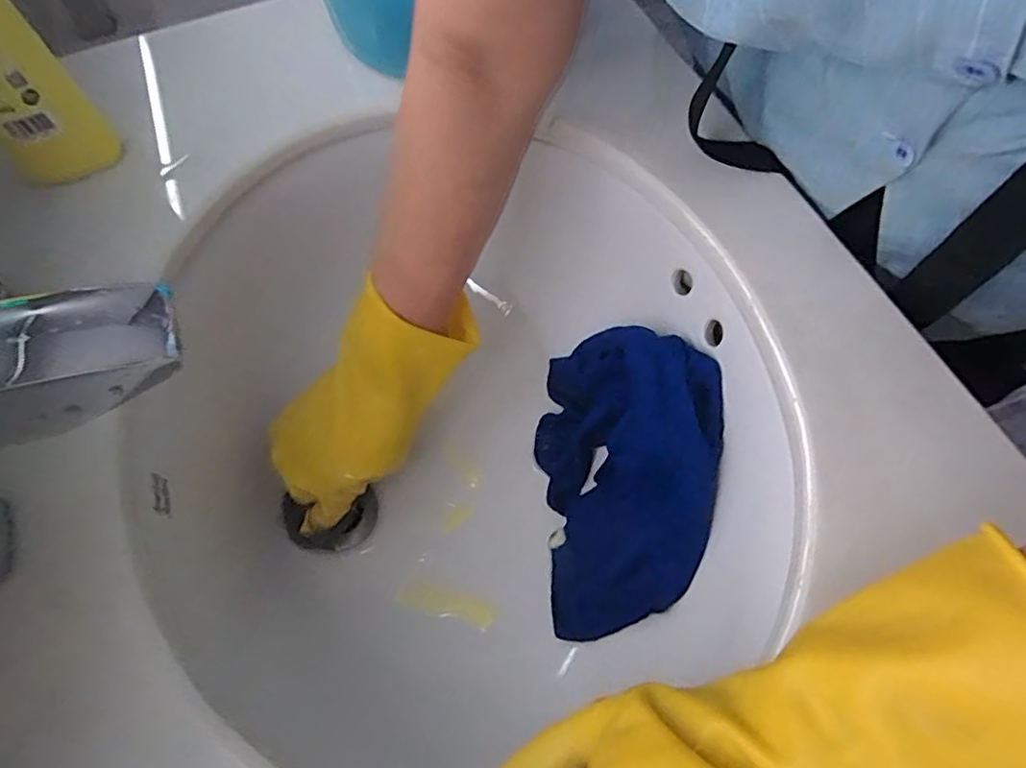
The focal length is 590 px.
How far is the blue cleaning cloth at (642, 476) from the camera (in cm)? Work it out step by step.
Edges: (628, 325), (628, 627)
Physical size ≈ 21.7 cm
Size in pixels = 627 − 325 = 302 px
Depth = focal length × physical size ÷ size in pixels = 590 × 21.7 ÷ 302 = 42.4 cm
